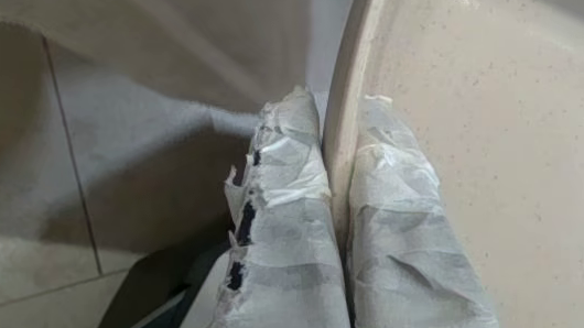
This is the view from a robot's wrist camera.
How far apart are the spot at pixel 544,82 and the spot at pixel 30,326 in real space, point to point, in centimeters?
about 59 centimeters
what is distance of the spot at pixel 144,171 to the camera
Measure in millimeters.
about 671 millimeters
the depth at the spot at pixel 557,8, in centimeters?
about 18 centimeters
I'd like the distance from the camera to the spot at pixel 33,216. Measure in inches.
about 25 inches
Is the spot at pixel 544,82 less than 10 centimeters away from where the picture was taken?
no
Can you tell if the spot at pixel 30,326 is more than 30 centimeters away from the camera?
yes
